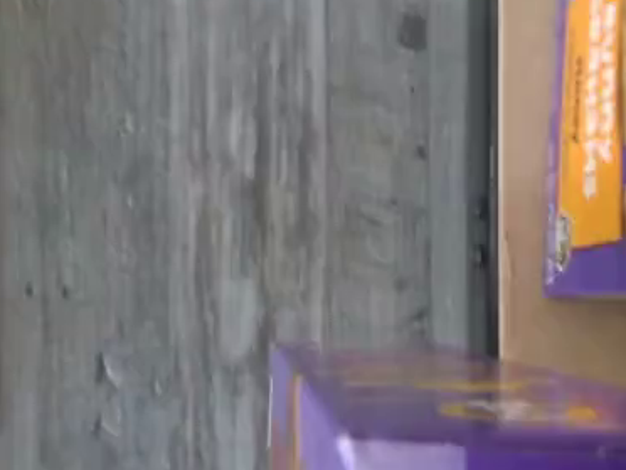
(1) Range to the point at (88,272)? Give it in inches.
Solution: 18.4 in
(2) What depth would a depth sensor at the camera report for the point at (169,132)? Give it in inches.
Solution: 18.7 in
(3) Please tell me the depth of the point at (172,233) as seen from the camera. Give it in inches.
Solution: 18.6 in
